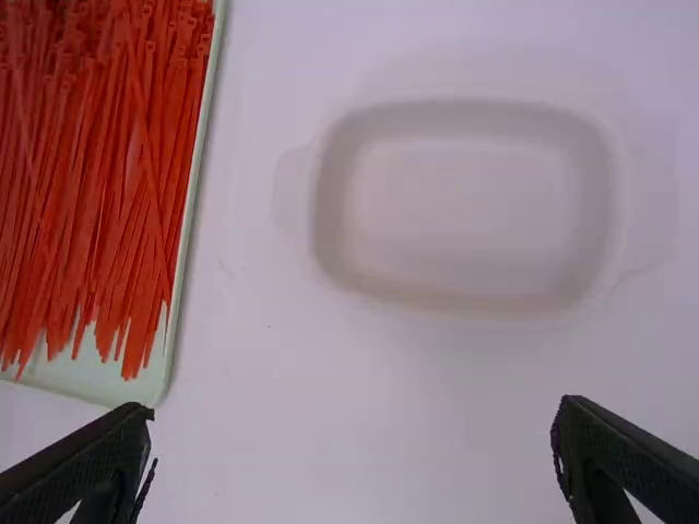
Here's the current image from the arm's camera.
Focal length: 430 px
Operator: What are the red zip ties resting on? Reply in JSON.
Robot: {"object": "red zip ties", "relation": "in", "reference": "pale tray"}
Operator: Okay so which is closer to the fingers, the tray located at <151, 371> or the white dish located at <464, 201>?
Robot: the white dish
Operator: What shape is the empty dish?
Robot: It is a rectangle with rounded corners.
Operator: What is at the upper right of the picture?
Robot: It is an empty, shallow, whitish dish.
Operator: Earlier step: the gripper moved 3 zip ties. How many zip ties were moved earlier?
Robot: 3 zip ties
